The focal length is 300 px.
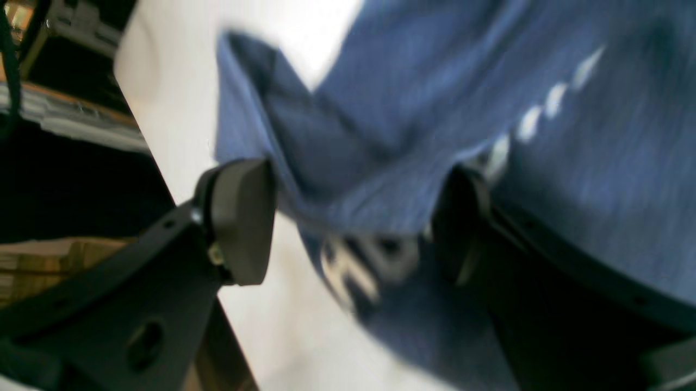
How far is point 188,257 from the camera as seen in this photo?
0.074 m

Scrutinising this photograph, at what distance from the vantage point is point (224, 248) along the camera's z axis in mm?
79

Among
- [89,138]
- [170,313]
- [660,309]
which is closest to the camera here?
[660,309]

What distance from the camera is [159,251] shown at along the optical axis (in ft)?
0.213

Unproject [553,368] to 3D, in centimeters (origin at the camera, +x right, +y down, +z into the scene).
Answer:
(4.2, 3.6, 6.1)

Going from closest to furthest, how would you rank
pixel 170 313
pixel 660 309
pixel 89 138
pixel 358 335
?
pixel 660 309 → pixel 170 313 → pixel 358 335 → pixel 89 138

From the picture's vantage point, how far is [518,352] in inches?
2.79

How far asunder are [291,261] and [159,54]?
0.382 m

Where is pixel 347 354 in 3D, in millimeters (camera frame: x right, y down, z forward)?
(-1, 102, 191)

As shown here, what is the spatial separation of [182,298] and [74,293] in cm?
2.3

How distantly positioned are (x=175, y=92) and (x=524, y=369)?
430 millimetres

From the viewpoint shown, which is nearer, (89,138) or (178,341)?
(178,341)

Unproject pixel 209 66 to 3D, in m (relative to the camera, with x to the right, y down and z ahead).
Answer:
(-0.157, -0.146, 0.334)

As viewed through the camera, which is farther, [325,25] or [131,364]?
[325,25]

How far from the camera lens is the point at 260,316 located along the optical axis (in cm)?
23.8

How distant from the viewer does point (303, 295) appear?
0.712 ft

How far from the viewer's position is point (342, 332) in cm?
19.4

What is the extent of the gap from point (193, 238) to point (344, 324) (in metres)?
0.144

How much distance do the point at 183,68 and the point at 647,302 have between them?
0.445m

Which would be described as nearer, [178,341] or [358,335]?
[178,341]

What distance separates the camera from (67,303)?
5.0 cm

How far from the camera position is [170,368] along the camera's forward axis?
6.8cm
